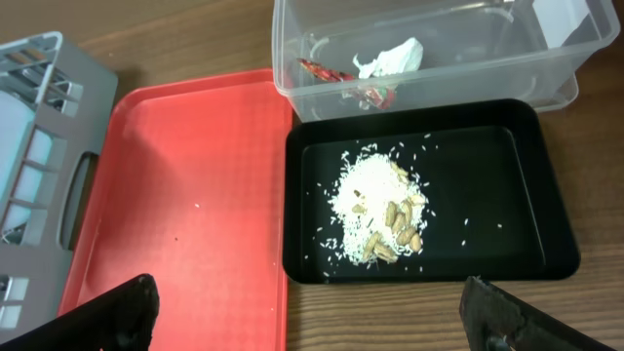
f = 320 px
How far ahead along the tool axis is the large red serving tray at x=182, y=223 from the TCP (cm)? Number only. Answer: 28
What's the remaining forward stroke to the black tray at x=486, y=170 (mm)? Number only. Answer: 253
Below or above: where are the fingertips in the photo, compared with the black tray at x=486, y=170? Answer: below
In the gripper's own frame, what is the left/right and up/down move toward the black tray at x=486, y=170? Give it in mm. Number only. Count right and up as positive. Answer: (+197, -71)
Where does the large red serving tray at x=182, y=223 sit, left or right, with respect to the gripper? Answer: left
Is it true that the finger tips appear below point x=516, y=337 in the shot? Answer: no
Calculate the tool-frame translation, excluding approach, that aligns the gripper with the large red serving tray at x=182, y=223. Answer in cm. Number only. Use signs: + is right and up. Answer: (-17, -16)
